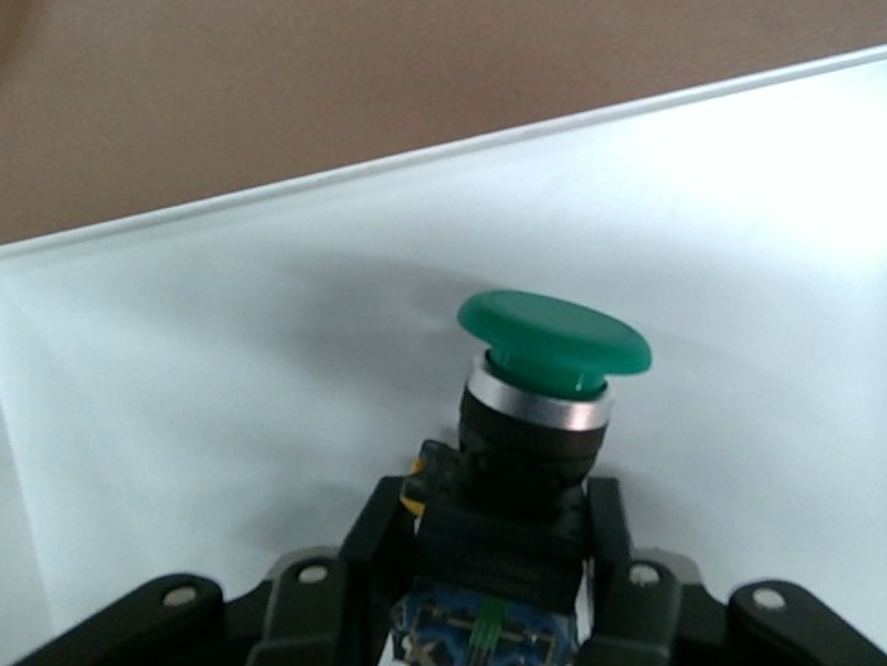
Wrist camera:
Input: Give me the depth of the green cap. (in mm) Number only.
Output: 131
Input: Before I go further, how long is the green cap (mm)? Number only.
Output: 37
